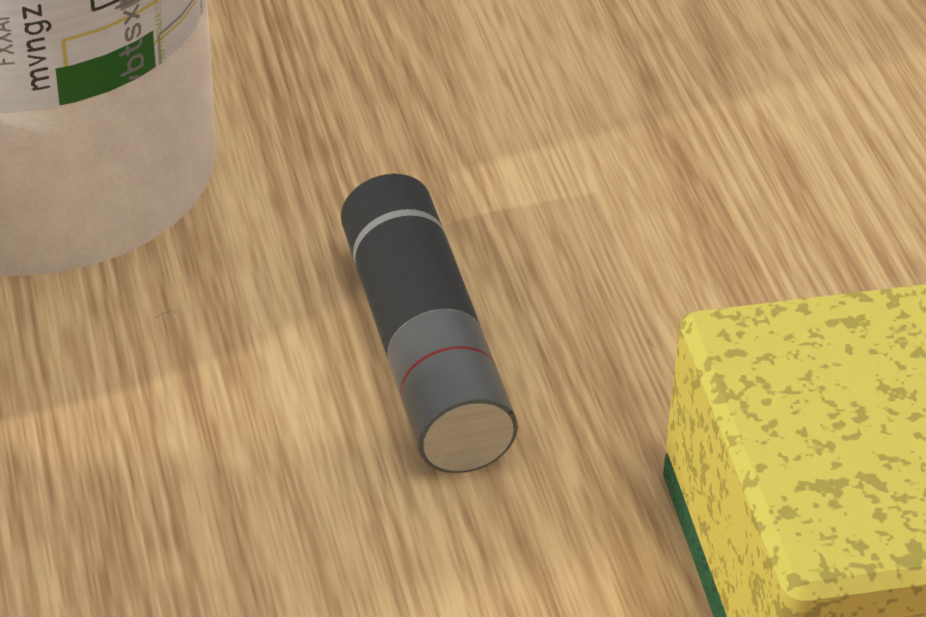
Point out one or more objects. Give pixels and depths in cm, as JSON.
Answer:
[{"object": "battery", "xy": [427, 325], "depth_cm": 44.4}]

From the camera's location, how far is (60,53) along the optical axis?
0.446m

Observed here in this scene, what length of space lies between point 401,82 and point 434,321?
0.322 feet

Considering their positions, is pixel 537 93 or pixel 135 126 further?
pixel 537 93

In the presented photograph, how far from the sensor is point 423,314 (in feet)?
1.462

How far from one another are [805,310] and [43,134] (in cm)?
14.6

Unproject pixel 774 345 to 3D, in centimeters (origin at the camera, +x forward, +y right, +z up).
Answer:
(41.0, 5.2, -0.6)

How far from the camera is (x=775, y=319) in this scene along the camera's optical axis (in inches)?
16.32

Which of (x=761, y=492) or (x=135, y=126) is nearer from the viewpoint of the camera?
(x=761, y=492)

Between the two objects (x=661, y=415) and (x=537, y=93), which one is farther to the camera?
(x=537, y=93)

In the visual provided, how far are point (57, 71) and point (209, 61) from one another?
0.050 metres

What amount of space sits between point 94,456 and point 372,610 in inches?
2.45

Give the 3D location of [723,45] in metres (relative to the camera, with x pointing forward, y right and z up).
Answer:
(0.540, 0.057, 0.058)

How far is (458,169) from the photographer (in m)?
0.506

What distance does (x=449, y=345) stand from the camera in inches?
17.29

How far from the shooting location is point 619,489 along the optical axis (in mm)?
439

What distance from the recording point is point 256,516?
17.02 inches

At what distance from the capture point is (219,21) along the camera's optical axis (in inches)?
21.36
